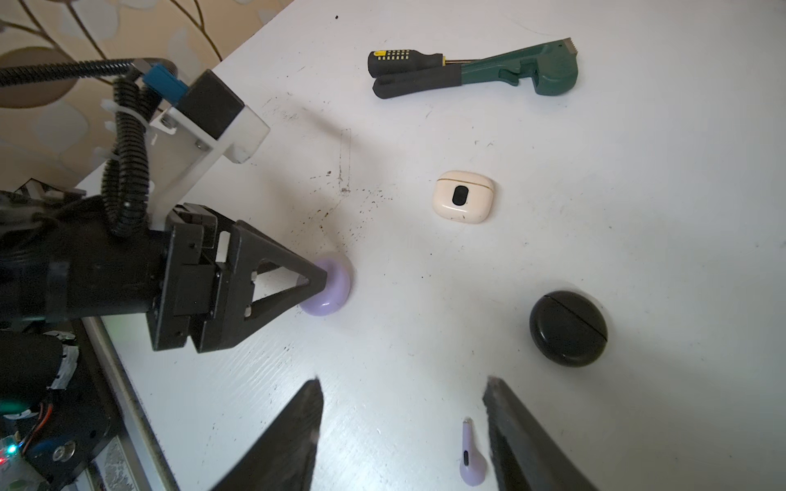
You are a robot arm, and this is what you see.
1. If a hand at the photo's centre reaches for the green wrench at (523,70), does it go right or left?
Right.
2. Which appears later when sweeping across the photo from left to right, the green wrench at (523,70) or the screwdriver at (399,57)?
The green wrench.
